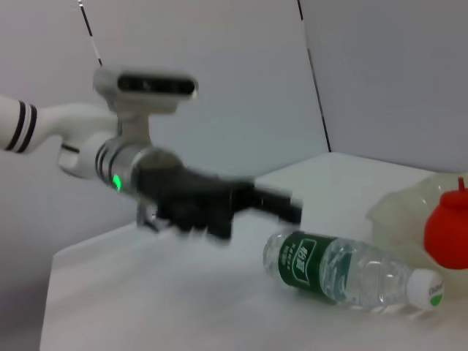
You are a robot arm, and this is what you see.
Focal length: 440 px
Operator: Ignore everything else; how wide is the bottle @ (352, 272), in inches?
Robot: 2.3 inches
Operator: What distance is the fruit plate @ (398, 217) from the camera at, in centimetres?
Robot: 49.2 centimetres
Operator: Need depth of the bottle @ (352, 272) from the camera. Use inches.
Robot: 15.5 inches
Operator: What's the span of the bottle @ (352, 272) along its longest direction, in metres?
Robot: 0.180 metres
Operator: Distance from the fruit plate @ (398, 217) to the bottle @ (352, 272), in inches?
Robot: 5.1 inches
